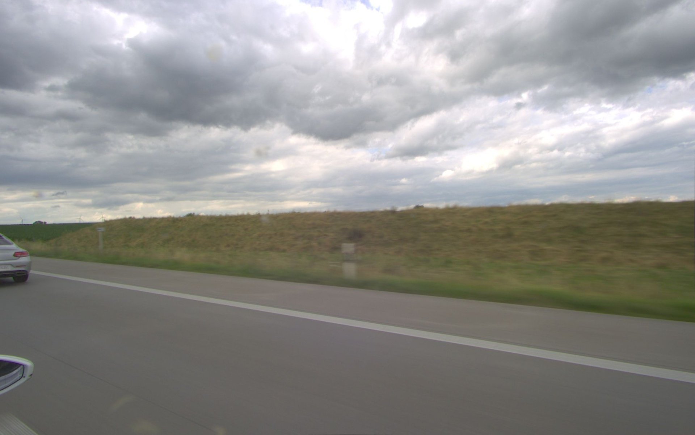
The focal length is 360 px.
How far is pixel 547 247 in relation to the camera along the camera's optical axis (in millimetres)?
23597

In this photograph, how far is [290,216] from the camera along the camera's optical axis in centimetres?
4084

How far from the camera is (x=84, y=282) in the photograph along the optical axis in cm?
986

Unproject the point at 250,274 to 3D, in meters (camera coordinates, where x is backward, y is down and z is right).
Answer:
(-11.02, 1.51, -3.02)

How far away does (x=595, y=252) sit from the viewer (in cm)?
2204

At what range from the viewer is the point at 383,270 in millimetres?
18795

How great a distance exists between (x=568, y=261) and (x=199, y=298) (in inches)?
867

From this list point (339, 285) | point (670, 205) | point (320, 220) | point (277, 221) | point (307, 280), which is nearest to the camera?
point (339, 285)

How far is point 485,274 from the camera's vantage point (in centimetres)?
1788

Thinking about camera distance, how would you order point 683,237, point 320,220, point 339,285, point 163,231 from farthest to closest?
point 163,231 > point 320,220 > point 683,237 > point 339,285

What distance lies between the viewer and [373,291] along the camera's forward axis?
833 cm

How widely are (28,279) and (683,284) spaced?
24.5m

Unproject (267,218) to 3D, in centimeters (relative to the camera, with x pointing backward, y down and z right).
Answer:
(-4230, -65, -955)

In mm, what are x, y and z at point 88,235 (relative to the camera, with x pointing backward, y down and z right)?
(-55068, 1644, -40154)

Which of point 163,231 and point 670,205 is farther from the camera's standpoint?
point 163,231

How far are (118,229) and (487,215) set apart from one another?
5282 centimetres

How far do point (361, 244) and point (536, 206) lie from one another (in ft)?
48.1

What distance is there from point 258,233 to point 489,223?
23224mm

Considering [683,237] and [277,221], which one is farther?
[277,221]

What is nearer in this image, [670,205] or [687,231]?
[687,231]

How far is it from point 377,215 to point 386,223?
2293mm

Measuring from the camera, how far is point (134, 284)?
9.56 meters

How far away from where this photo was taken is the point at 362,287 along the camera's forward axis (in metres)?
8.83
